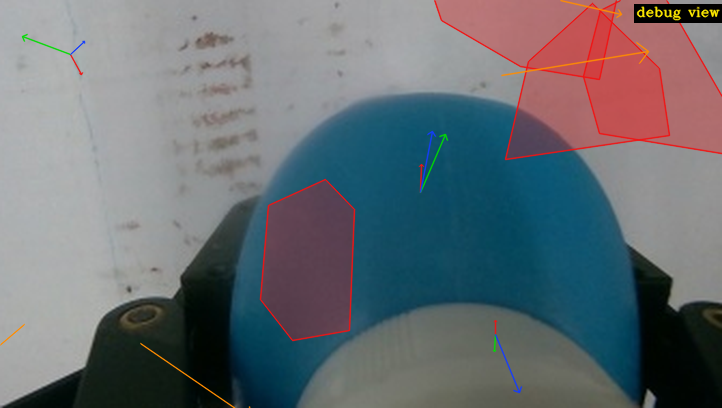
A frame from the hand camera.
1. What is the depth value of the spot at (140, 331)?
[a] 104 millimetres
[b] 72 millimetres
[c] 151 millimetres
[b] 72 millimetres
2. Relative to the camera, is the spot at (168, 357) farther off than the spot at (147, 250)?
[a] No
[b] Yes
[a] No
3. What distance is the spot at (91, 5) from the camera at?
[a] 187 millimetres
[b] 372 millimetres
[a] 187 millimetres
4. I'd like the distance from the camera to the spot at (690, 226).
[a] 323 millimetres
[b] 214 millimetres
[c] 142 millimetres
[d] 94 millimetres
[b] 214 millimetres
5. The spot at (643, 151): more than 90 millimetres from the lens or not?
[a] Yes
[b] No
[a] Yes
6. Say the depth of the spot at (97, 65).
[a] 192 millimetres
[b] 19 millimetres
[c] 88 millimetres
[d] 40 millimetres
[a] 192 millimetres
